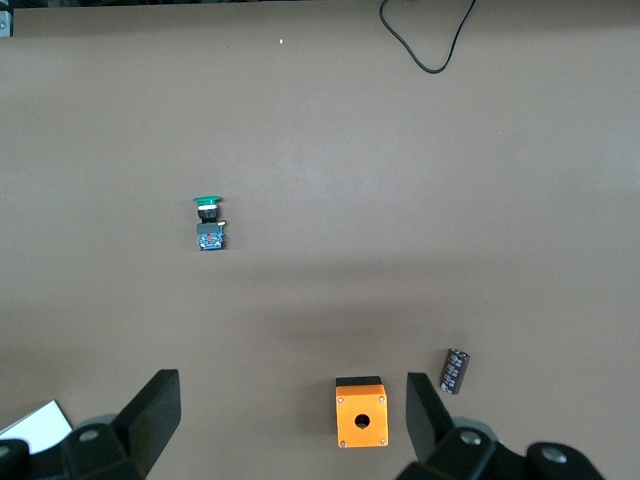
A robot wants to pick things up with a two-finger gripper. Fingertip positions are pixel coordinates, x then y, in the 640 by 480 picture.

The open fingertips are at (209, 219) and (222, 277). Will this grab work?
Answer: No

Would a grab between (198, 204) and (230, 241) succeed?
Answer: No

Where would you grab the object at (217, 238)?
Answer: [[195, 224], [233, 222]]

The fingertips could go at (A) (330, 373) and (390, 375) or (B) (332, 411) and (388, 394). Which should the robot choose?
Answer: B

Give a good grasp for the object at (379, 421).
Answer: [[330, 411], [390, 408]]

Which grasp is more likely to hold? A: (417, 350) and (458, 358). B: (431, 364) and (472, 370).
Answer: B

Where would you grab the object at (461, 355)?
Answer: [[431, 359], [471, 378]]

